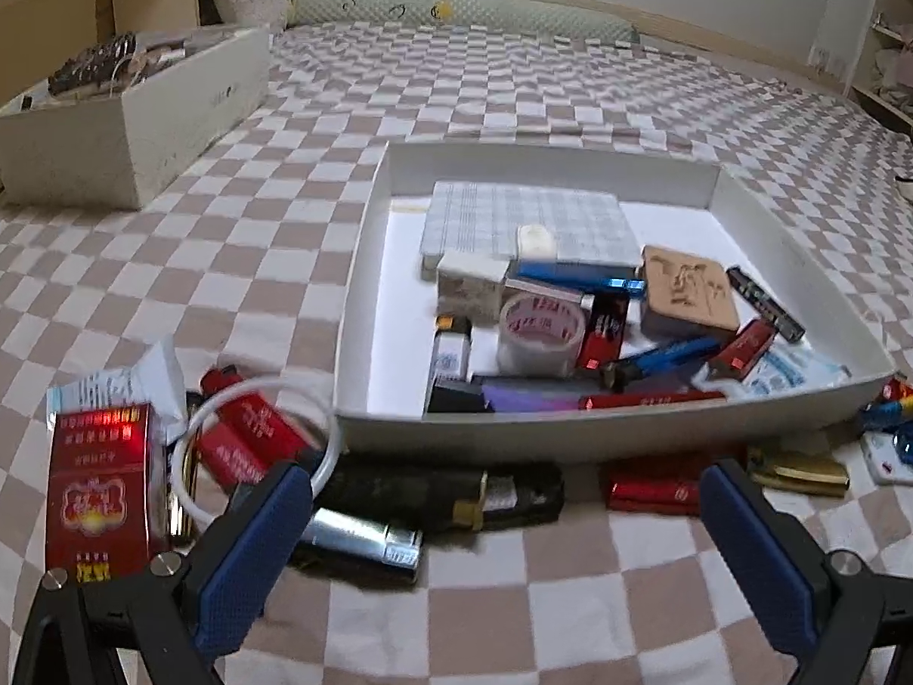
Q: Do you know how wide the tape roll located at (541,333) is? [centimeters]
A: Probably around 4.2 centimeters.
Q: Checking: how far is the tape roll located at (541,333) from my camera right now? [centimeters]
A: Depth: 23.8 centimeters.
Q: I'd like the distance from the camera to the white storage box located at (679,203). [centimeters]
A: It's 41.6 centimeters away.
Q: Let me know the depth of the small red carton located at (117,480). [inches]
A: Looks like 5.0 inches.
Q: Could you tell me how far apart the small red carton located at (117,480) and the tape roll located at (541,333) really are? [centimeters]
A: About 21.1 centimeters, straight-line.
